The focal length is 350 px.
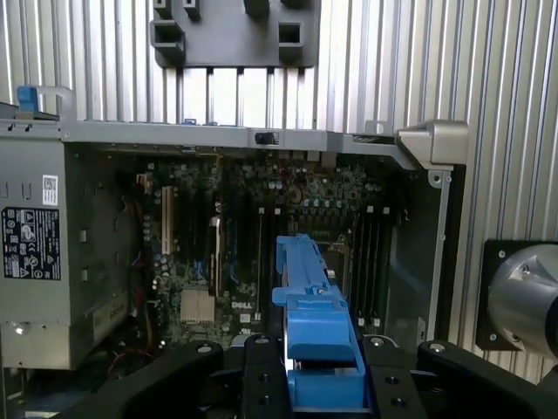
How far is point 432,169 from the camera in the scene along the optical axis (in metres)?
0.296

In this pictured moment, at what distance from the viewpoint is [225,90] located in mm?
451

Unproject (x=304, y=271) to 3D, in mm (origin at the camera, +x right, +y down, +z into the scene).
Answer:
(13, 28, 171)

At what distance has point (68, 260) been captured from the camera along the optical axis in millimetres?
310

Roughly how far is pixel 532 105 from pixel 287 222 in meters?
0.357

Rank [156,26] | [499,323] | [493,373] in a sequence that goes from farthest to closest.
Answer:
1. [499,323]
2. [156,26]
3. [493,373]

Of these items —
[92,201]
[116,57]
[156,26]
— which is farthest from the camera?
[116,57]

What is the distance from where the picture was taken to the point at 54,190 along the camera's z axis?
0.300 m

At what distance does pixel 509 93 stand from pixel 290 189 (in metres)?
0.314

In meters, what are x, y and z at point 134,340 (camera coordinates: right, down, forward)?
(-0.186, 0.162, 0.443)

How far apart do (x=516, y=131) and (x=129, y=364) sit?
0.581 metres

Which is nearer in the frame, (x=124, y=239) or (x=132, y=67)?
(x=124, y=239)

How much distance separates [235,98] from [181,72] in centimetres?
7.8

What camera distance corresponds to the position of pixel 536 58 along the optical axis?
44.4cm

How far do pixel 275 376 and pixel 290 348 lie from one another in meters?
0.012

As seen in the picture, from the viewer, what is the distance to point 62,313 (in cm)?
31.5

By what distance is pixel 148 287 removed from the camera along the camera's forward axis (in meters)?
0.463

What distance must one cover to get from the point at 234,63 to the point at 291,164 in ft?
0.492

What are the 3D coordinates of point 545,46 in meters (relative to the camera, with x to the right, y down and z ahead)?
(0.345, -0.217, 0.443)

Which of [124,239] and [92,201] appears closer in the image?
[92,201]

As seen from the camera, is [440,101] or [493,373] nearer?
[493,373]

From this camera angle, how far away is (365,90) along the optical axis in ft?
1.473

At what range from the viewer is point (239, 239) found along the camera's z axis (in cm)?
45.5
